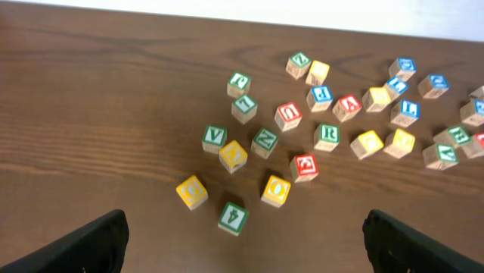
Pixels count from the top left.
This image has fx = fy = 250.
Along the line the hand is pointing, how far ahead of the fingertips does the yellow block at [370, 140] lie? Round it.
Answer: Roughly 10 inches.
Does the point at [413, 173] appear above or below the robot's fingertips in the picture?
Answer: Above.
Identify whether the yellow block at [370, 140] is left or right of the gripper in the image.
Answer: Right.
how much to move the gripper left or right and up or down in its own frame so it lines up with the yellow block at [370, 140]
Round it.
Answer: Right: 8 inches, down: 4 inches.
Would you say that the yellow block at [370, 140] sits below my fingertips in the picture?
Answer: No.
